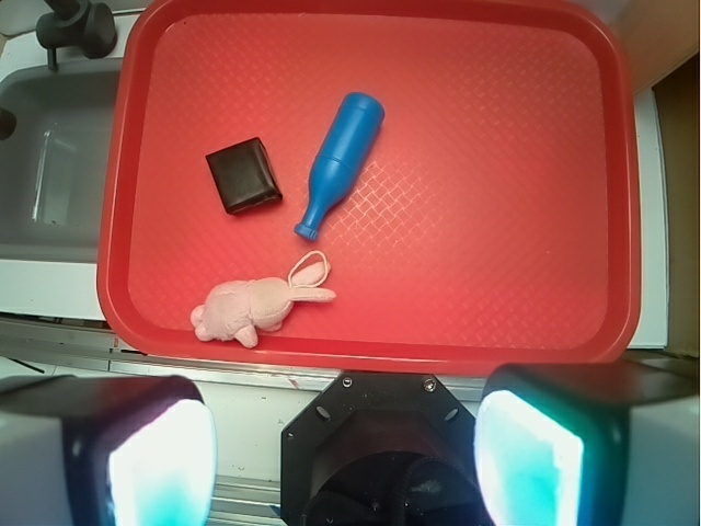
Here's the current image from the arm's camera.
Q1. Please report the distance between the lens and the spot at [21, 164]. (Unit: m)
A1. I'd estimate 0.315 m.

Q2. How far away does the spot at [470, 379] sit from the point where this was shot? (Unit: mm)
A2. I'd estimate 272 mm.

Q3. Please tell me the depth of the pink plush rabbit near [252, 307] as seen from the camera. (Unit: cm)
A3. The depth is 25.9 cm.

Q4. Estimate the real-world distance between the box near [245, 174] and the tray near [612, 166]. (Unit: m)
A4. Roughly 0.302 m.

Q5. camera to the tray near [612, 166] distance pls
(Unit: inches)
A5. The depth is 11.2 in.

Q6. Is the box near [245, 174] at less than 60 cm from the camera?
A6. yep

